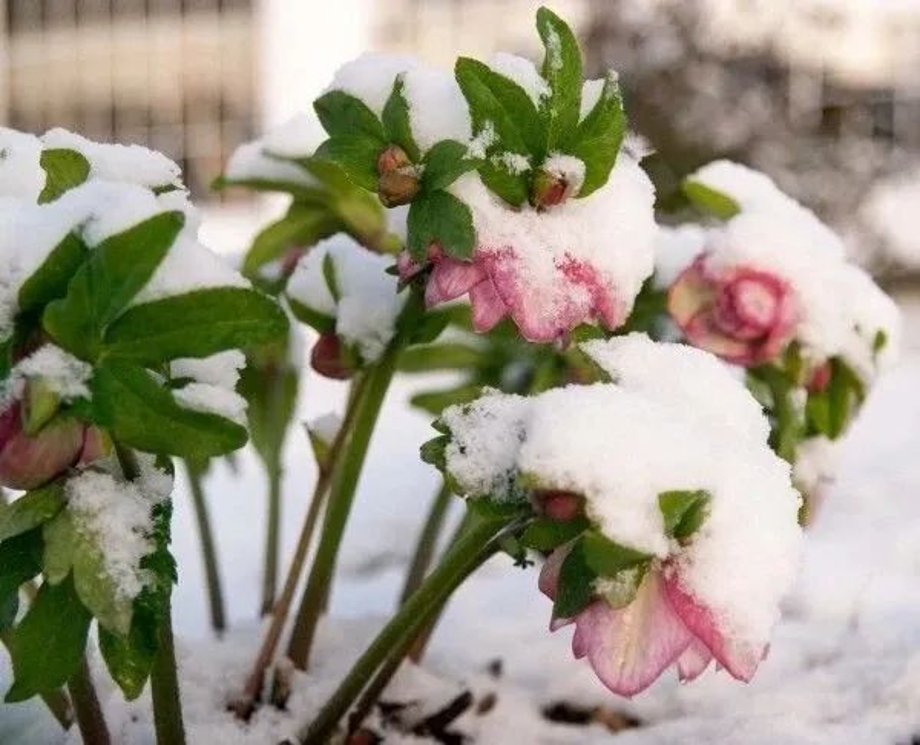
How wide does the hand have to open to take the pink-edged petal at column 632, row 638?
Approximately 1.0 inches
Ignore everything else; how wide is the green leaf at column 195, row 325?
Approximately 0.7 inches
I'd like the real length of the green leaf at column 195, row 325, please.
Approximately 1.8 inches
